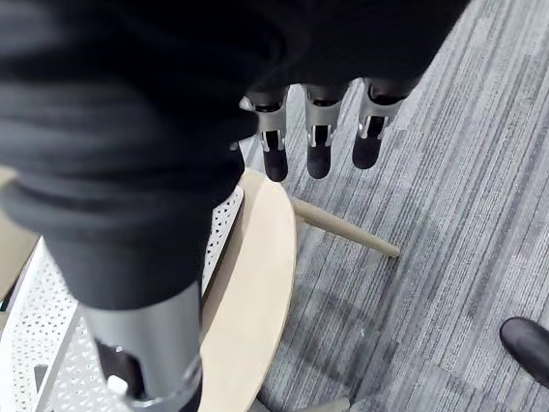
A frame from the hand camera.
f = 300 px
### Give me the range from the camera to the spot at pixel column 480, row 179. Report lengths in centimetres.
59.9 cm

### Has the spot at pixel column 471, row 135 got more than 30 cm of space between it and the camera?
yes

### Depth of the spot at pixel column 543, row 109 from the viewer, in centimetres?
58.2 cm

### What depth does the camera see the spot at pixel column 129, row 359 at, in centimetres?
6.2 cm

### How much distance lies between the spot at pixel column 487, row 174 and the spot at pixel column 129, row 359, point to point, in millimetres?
699 mm

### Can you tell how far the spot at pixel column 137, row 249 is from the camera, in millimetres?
52 mm

